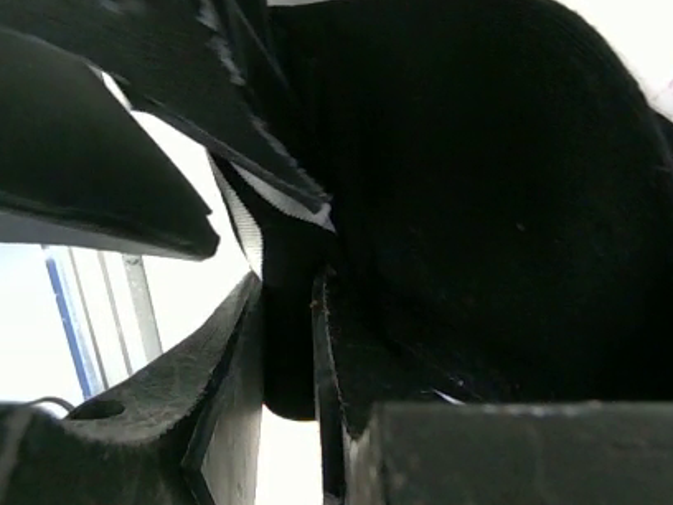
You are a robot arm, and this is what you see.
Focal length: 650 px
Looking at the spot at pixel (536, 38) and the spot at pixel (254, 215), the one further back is the spot at pixel (254, 215).
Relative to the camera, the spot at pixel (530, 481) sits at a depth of 3 centimetres.
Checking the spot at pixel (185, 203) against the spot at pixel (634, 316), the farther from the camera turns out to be the spot at pixel (185, 203).
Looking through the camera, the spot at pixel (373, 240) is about 14 centimetres away.
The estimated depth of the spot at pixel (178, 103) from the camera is 8 centimetres.
